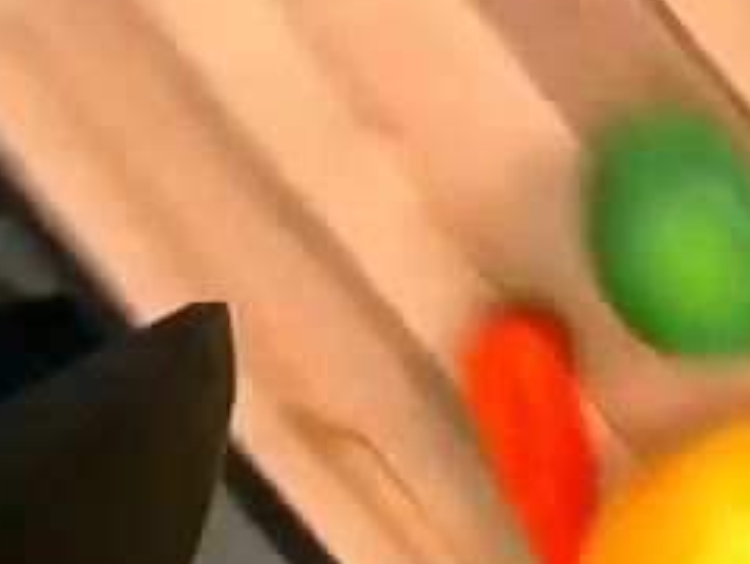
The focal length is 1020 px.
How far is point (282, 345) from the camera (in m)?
0.358
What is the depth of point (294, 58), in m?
0.319
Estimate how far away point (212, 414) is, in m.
0.099
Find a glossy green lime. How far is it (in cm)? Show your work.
Pixel: (685, 228)
Endpoints: (664, 109), (712, 353)
Size in the image = sqrt((712 - 664)^2 + (353 - 109)^2) = 249 px
Actual size: about 6.6 cm
Distance = focal length * actual size / size in the image = 1020 * 6.6 / 249 = 27.0 cm
